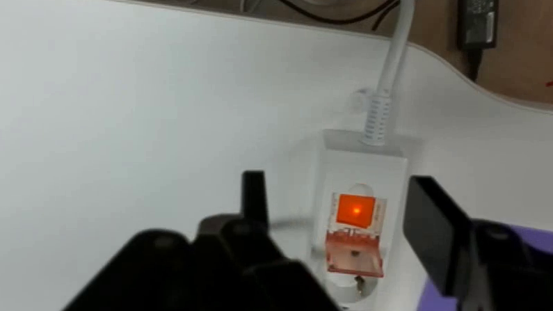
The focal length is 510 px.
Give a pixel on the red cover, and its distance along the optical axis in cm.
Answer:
[355,256], 31.9 cm

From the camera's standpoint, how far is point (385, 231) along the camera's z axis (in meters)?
0.33

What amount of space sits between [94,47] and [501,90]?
1000 mm

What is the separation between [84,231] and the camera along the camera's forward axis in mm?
375

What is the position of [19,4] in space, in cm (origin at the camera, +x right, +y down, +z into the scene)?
(-16.2, -9.5, 31.2)

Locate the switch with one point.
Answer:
[355,209]

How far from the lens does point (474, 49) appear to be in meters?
1.07

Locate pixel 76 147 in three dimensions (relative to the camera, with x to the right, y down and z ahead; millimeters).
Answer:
(-139, -6, 349)

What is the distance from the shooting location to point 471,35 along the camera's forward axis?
3.449 ft

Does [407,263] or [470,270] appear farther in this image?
[407,263]

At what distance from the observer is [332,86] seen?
327 millimetres

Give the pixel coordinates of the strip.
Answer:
(355,169)

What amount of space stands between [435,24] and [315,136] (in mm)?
835

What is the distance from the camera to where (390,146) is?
318 mm

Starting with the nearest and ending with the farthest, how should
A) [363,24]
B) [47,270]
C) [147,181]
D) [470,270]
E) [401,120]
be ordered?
1. [470,270]
2. [401,120]
3. [147,181]
4. [47,270]
5. [363,24]

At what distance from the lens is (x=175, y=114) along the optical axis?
0.34 metres

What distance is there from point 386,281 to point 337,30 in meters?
0.19

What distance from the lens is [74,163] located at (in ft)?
1.16

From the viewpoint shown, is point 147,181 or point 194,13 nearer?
point 194,13

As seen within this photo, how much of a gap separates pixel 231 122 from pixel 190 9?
77mm
